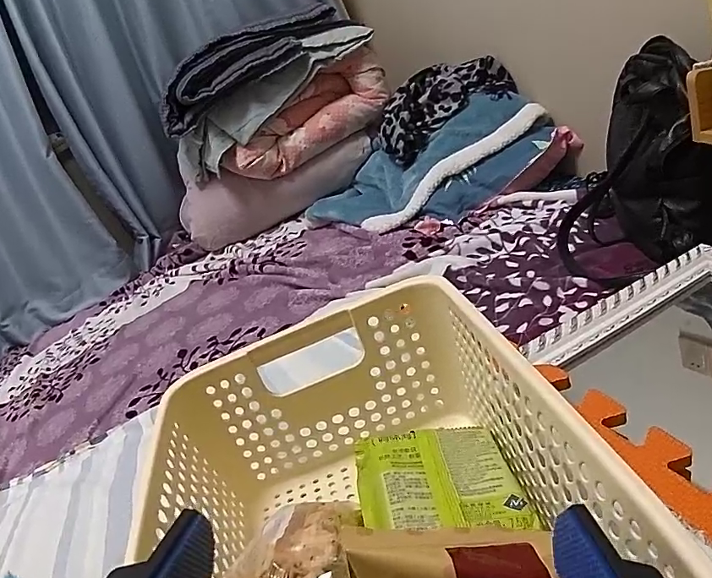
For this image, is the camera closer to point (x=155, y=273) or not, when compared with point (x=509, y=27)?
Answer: No
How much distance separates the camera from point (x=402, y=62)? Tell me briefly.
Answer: 150.0 centimeters or so.
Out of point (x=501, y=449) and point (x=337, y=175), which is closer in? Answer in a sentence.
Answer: I'd say point (x=501, y=449).
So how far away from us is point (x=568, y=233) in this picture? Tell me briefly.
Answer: Roughly 72.5 centimeters.
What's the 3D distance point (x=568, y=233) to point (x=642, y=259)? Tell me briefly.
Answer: Roughly 12.0 centimeters.
